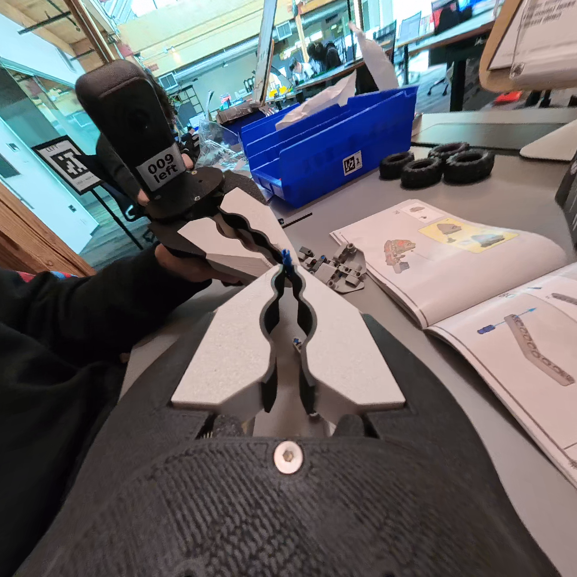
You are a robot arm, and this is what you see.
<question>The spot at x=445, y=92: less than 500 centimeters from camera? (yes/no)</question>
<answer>Yes.</answer>
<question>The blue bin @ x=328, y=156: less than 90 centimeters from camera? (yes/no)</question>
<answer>Yes.</answer>
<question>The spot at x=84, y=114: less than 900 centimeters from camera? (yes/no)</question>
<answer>Yes.</answer>
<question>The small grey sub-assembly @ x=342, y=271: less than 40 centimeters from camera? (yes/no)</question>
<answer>Yes.</answer>
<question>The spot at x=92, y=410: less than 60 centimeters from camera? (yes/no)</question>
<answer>Yes.</answer>
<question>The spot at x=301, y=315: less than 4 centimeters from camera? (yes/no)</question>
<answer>No.</answer>
